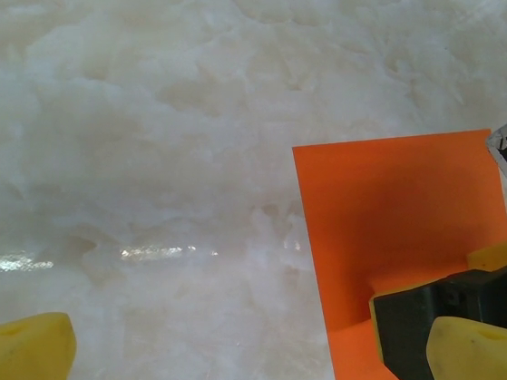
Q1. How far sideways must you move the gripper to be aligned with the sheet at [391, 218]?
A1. Right 9.1 centimeters

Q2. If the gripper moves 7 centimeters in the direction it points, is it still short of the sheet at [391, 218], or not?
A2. Yes

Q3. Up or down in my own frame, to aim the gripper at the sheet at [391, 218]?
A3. Down

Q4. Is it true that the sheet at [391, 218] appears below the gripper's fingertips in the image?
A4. No

